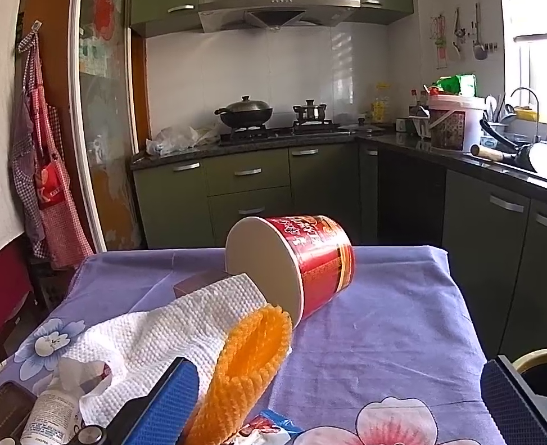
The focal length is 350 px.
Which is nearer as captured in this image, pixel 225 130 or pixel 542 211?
pixel 542 211

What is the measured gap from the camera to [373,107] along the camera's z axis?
7.413ft

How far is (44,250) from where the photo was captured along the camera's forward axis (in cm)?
124.3

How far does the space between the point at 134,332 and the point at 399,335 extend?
245 mm

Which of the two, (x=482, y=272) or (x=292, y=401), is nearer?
(x=292, y=401)

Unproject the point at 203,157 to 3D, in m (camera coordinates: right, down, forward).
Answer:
(-0.385, -0.355, 1.836)

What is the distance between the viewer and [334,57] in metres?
2.252

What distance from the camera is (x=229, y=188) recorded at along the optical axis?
1.894 metres

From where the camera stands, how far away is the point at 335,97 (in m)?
2.328

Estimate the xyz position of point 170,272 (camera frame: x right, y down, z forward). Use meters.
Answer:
(-0.165, 0.074, 0.526)

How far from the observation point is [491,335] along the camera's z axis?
89.8 cm

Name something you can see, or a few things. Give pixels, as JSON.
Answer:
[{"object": "orange net", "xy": [242, 379]}]

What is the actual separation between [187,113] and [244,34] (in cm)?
66.7

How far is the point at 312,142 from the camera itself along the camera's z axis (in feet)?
6.152

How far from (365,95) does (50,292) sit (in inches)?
97.37

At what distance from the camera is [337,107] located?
7.697 ft

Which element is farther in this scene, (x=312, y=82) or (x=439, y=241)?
(x=312, y=82)

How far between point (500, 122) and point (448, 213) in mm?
645
